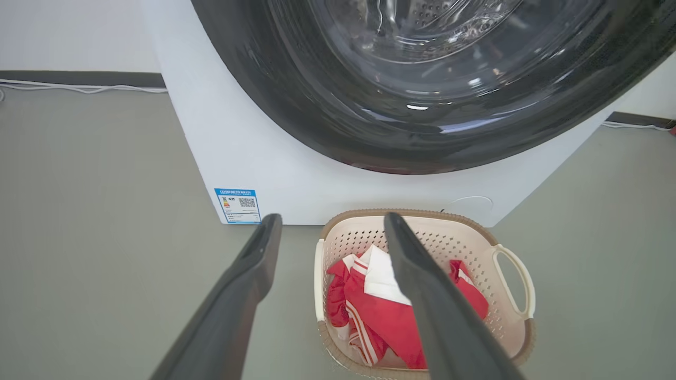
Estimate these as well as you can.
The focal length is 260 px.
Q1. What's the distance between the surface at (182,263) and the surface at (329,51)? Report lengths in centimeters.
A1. Approximately 43.6 cm.

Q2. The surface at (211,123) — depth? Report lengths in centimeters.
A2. Roughly 33.7 cm.

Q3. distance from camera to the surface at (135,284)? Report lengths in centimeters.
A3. Roughly 43.1 cm.

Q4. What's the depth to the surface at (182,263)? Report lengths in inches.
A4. Roughly 18.0 in.

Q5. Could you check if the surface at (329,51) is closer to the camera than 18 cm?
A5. No.

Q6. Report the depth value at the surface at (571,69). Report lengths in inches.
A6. 10.6 in.

